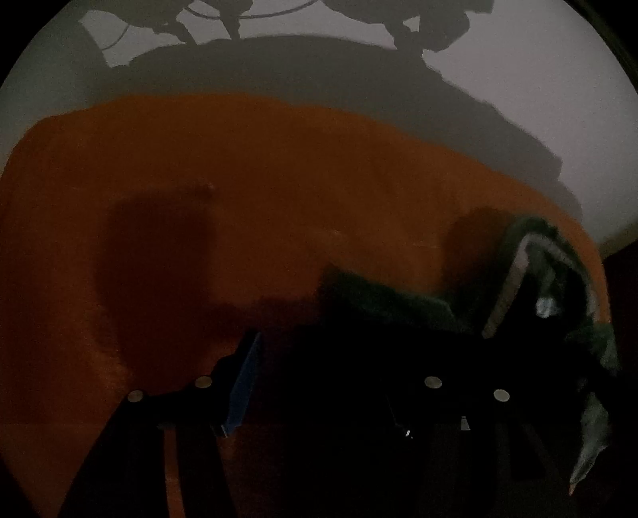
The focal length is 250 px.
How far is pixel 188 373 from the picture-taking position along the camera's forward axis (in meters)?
0.152

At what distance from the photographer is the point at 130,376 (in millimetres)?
139

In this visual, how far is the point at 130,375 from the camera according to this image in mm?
139
